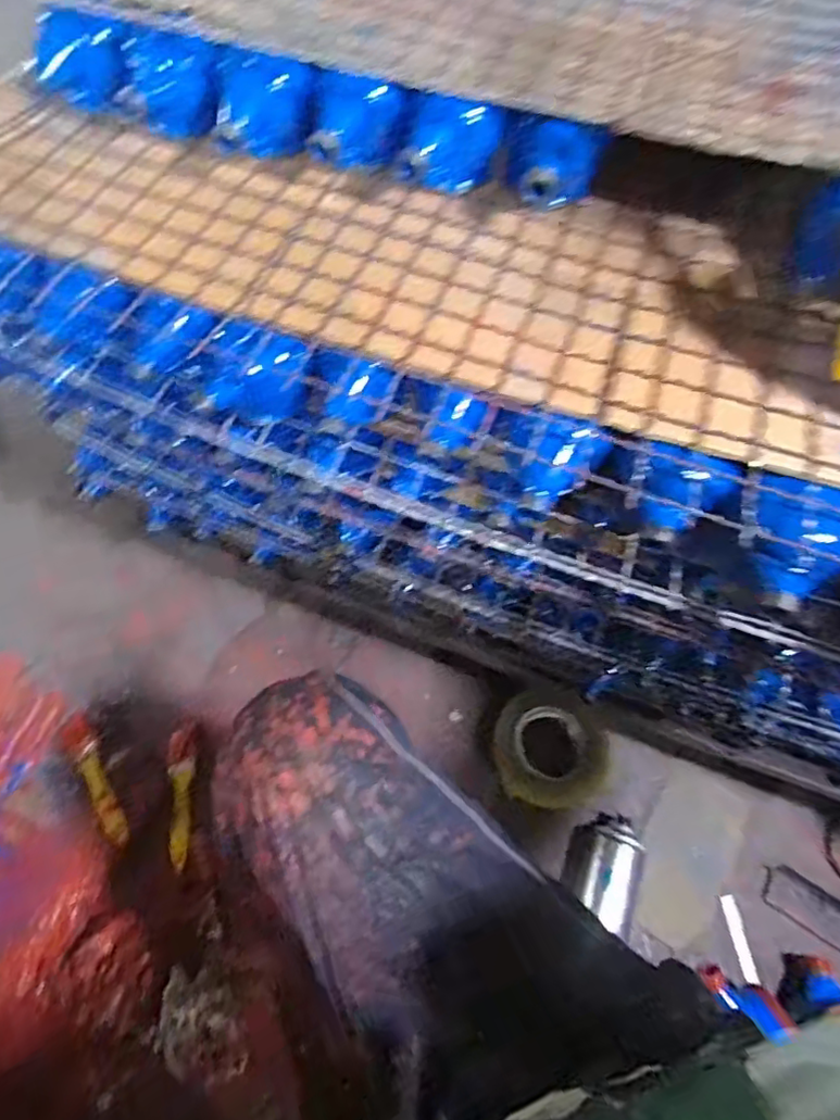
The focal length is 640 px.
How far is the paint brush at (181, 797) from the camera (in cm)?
82.0
